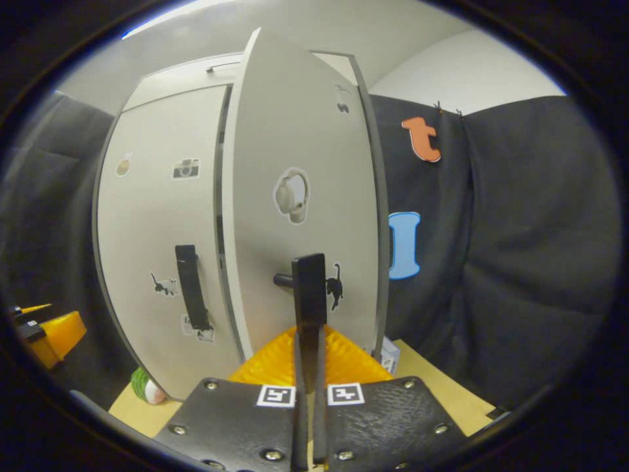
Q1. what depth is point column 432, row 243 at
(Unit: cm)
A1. 81.4 cm.

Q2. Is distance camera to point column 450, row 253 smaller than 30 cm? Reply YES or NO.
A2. NO.

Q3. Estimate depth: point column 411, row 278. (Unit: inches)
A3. 31.9 in.

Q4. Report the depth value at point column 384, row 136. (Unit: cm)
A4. 78.8 cm.

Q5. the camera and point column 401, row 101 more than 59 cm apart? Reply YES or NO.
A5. YES.

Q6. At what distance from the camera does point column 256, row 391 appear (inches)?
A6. 2.4 in.

